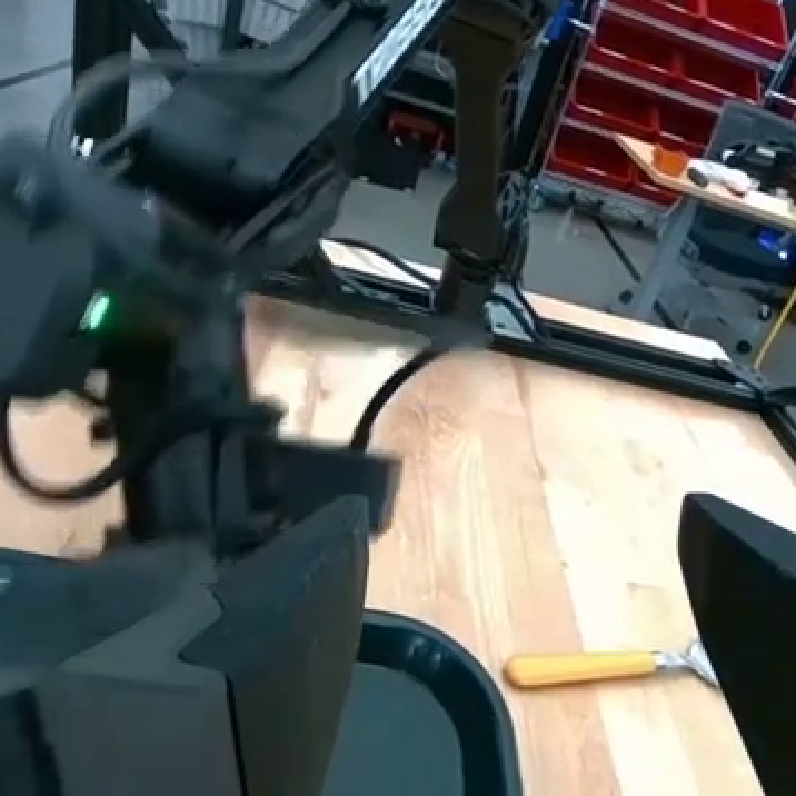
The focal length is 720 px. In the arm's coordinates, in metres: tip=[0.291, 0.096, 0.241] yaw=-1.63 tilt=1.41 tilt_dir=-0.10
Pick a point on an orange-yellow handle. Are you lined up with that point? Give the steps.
Orange-yellow handle: pixel (530, 670)
Where the gripper would land if lowered vertically: below the image
Error right in the image ~ 0.095 m
Error up in the image ~ 0.185 m
Image right, in the arm's axes = (cos(yaw), sin(yaw)) = (cos(-1.63), sin(-1.63)) = (-0.059, -0.998)
Image up, in the arm's axes = (-sin(yaw), cos(yaw)) = (0.998, -0.059)
Move = error right * image right + error up * image up = 0.095 * (-0.059, -0.998) + 0.185 * (0.998, -0.059) = (0.179, -0.106) m
Target = tip + move = (0.291, 0.096) + (0.179, -0.106) = (0.470, -0.010) m
Length of the move = sqrt(0.179**2 + (-0.106)**2) = 0.208 m
Lined up (within 0.02 m)? 0.208 >= 0.02, so no
